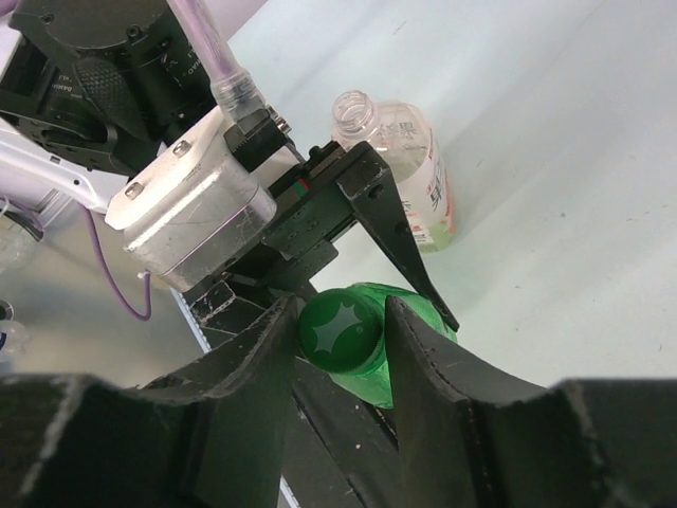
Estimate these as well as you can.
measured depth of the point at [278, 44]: 63.9 centimetres.
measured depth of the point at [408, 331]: 10.6 centimetres.
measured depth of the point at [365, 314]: 13.9 centimetres.
